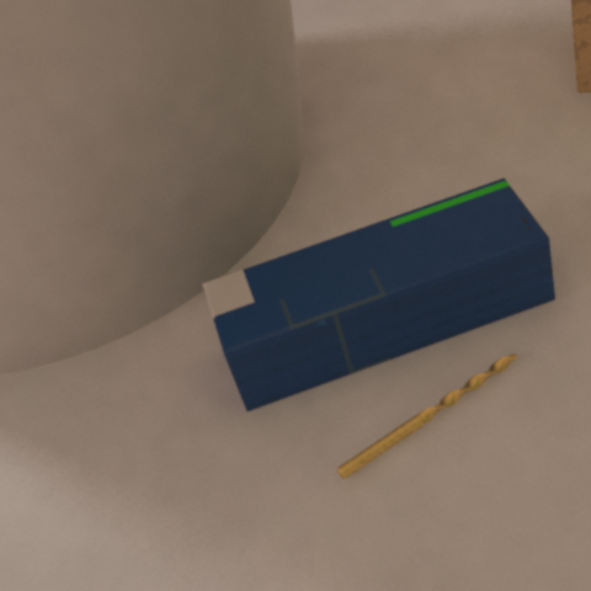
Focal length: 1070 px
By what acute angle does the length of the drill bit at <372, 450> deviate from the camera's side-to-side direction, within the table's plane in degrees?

about 32°

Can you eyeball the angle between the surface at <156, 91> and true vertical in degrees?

about 5°

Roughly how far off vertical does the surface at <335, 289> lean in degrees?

about 90°

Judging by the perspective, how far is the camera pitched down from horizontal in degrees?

about 40°

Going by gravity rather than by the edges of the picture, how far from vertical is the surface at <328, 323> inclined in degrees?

about 2°

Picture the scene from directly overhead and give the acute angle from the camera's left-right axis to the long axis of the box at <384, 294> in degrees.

about 15°

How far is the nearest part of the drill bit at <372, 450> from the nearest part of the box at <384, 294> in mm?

about 14 mm

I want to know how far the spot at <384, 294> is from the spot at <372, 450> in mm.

about 39 mm

